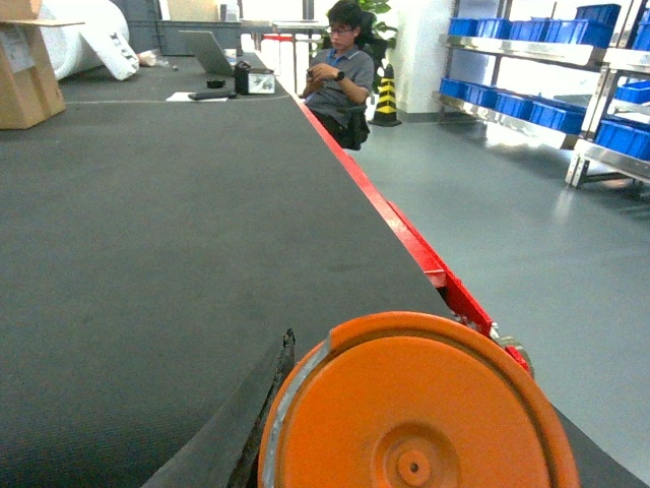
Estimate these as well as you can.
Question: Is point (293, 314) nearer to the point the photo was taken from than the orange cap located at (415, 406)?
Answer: no

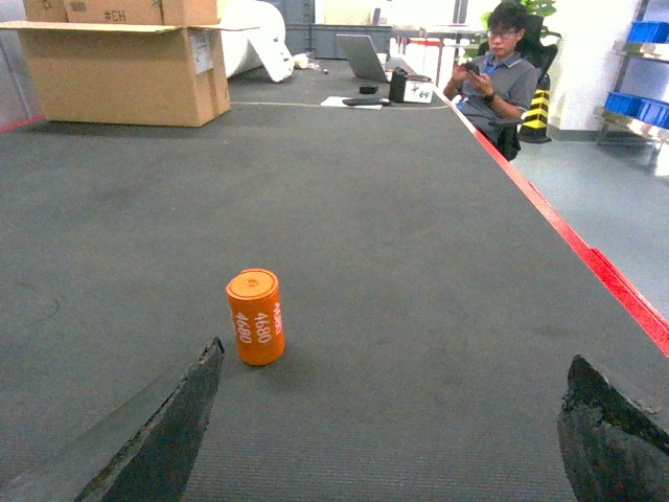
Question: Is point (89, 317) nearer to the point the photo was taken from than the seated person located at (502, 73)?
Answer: yes

